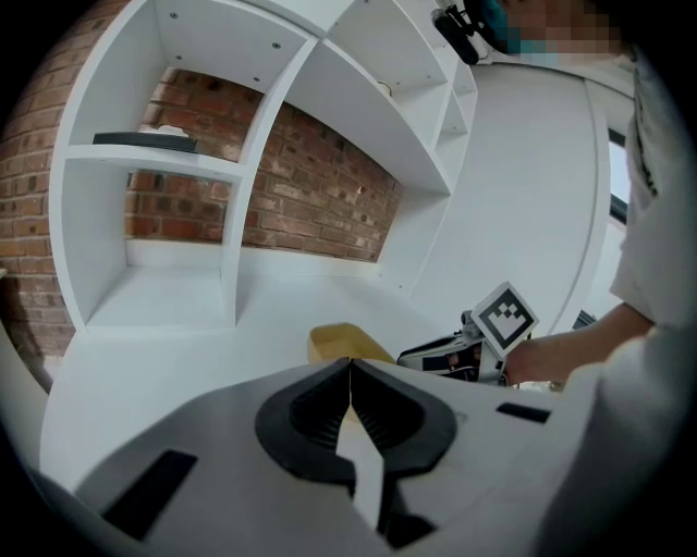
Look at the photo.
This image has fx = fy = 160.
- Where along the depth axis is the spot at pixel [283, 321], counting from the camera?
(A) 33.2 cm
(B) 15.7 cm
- (A) 33.2 cm
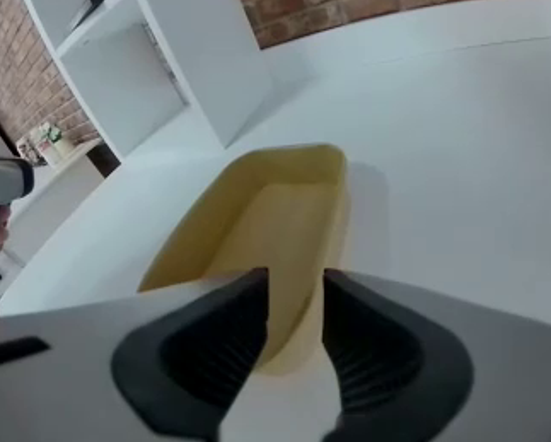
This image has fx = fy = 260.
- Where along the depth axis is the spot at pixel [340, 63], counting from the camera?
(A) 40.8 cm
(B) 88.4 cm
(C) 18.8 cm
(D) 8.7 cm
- (A) 40.8 cm
